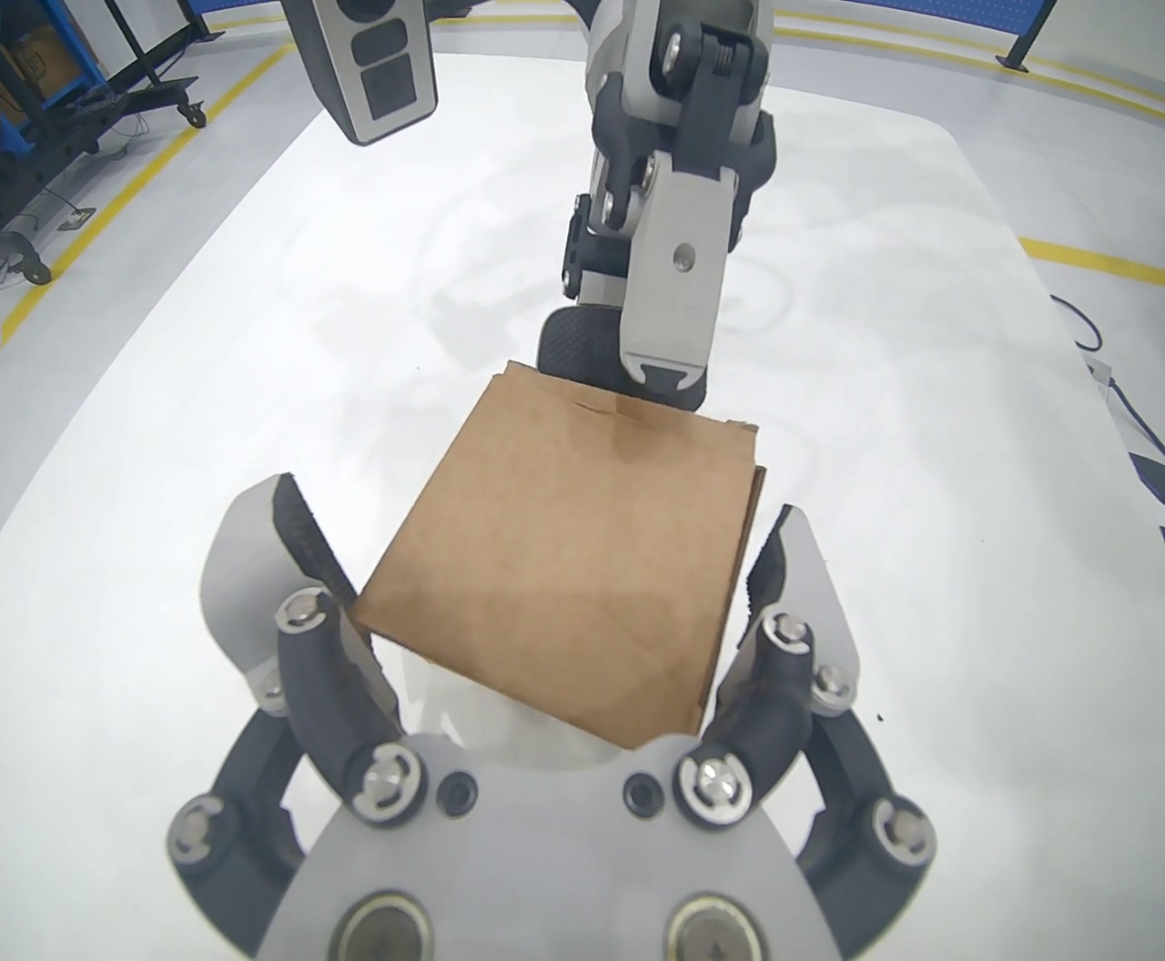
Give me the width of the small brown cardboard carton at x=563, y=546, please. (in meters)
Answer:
0.082 meters
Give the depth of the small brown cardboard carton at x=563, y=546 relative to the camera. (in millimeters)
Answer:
105 millimeters
